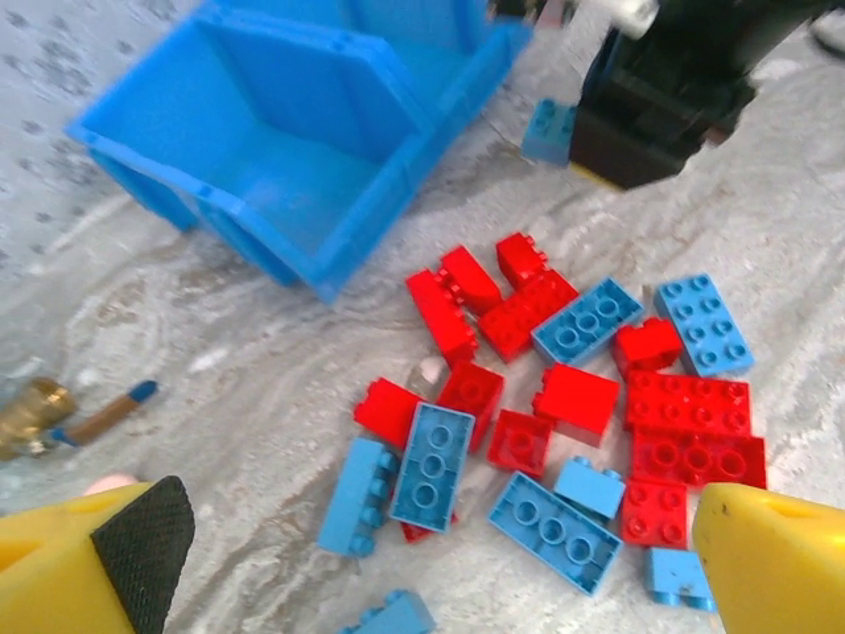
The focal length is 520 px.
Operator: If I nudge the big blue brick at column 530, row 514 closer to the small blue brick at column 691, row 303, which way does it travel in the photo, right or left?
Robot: right
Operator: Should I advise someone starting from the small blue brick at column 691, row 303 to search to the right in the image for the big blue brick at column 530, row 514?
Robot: no
